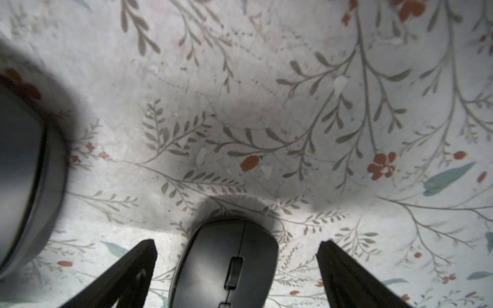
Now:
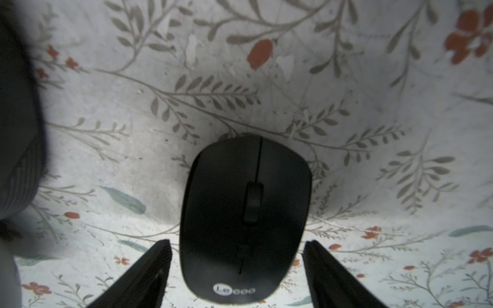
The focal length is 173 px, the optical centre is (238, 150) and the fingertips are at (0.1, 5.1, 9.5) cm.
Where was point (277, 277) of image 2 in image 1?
out of view
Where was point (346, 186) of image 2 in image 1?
[304, 249]
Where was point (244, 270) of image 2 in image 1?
out of view
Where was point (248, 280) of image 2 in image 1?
out of view
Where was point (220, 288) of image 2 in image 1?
out of view
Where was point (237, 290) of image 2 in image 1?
out of view
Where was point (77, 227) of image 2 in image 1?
[66, 273]
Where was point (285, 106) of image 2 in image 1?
[264, 195]
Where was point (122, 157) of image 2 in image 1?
[127, 220]
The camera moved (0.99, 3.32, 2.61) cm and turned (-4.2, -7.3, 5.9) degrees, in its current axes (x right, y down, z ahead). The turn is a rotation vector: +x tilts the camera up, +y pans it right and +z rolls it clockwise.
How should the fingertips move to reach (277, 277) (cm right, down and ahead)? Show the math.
Match in image 1: out of view, so can't triangulate
Estimated depth ≈ 9.0 cm
Right of the camera ≈ 2.0 cm
Down from the camera ≈ 6.1 cm
Offset = (right, down, depth) - fingertips = (2.0, 6.1, 9.0) - (0.1, 5.1, 9.5) = (1.9, 1.0, -0.5) cm
Between the fingers? yes
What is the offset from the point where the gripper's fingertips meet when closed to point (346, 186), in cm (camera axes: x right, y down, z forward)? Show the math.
Match in image 1: (304, 249)
Lens distortion: small, but non-square pixels can throw off triangulation
Estimated depth ≈ 9.8 cm
Right of the camera = (x - centre x) · depth / focal length = (346 - 238) · 9.8 / 173 = 6.1 cm
Down from the camera = (y - centre y) · depth / focal length = (186 - 150) · 9.8 / 173 = 2.0 cm
Offset = (right, down, depth) - fingertips = (6.1, 2.0, 9.8) - (0.1, 5.1, 9.5) = (6.0, -3.1, 0.3) cm
Between the fingers? no
